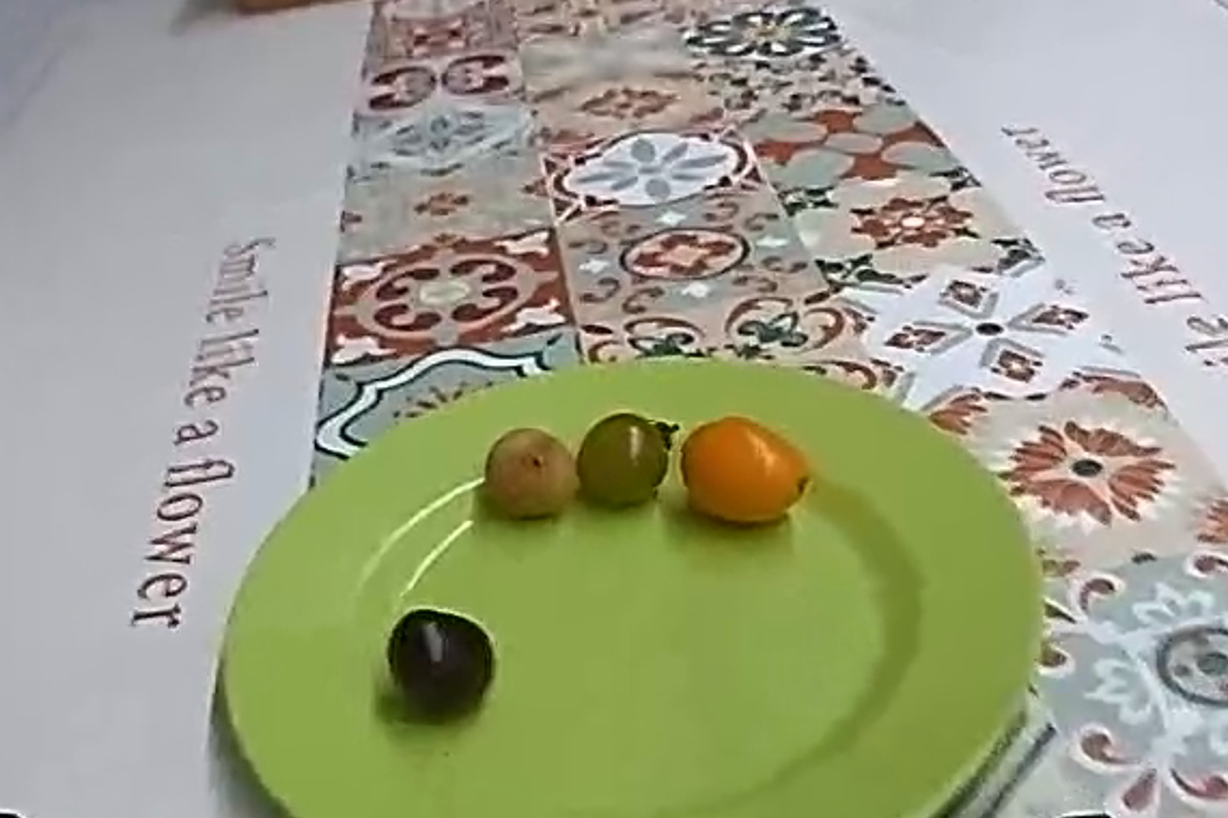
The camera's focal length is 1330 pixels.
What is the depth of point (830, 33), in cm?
75.6
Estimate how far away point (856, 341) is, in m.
0.475
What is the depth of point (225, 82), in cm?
84.0
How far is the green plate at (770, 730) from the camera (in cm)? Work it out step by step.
True size ≈ 21.6 cm
Edge pixels: (220, 645), (1041, 645)
Size in the image = 1041 - 220 = 821 px
Distance from the camera = focal length · true size / size in the image = 1330 · 21.6 / 821 = 35.0 cm
